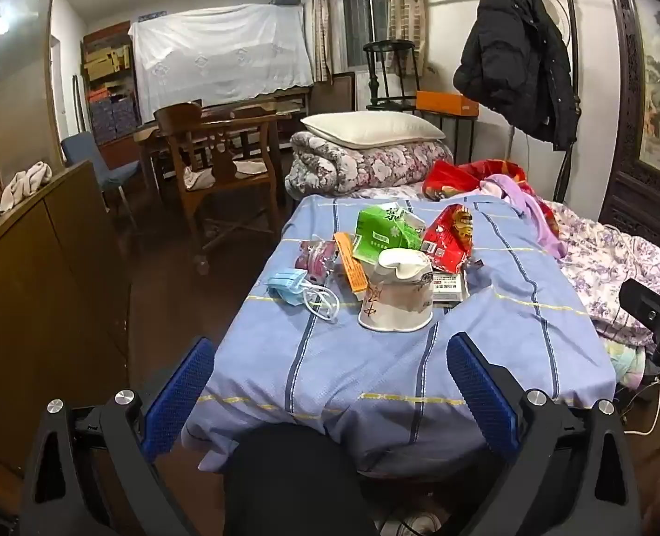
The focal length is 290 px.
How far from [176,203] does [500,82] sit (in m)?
2.377

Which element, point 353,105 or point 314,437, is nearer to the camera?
point 314,437

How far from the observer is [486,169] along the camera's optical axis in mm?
1047

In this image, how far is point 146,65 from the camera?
1.861 meters

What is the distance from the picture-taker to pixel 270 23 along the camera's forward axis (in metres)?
2.275

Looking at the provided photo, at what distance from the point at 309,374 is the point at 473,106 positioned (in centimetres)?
167.8

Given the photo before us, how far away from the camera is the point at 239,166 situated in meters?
1.261

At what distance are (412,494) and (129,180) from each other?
7.889ft

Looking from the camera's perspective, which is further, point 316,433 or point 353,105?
point 353,105

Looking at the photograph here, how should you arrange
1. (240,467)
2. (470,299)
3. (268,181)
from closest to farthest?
(240,467) → (470,299) → (268,181)

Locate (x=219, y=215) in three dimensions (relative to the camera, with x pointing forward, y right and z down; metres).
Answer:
(1.777, -0.731, -0.347)

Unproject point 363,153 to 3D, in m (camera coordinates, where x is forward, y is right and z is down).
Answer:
(1.141, 0.140, -0.484)

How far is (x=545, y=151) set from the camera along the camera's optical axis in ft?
3.630

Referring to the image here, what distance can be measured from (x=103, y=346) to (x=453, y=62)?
230.5cm

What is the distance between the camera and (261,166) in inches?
49.19

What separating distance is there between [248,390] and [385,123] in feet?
4.262

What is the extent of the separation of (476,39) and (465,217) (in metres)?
0.871

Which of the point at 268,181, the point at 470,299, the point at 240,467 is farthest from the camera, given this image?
the point at 268,181

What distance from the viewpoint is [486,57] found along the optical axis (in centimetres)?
65.7

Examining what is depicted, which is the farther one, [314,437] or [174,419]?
[314,437]

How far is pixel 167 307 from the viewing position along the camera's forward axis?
1.098 m

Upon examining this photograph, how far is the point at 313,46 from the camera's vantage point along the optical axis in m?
2.485

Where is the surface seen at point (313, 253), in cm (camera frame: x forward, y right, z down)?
(38.2, -2.2, -1.9)
